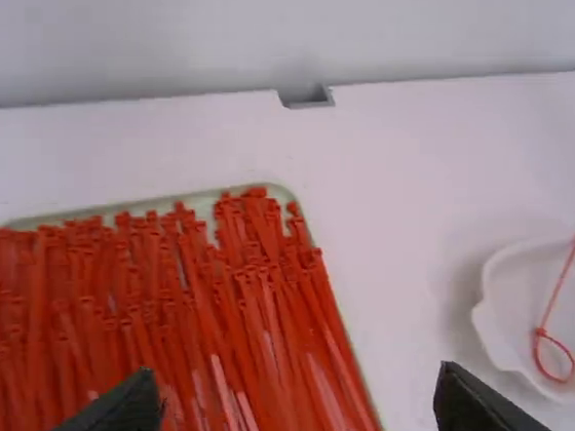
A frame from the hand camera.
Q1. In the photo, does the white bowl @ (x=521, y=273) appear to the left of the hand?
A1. nope

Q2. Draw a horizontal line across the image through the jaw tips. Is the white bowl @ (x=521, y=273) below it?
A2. Nope.

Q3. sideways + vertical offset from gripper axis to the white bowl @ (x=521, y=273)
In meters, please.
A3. It's 0.238 m right and 0.145 m down in the gripper's frame.

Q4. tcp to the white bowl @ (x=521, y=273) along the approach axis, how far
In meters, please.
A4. 0.295 m from the fingertips.

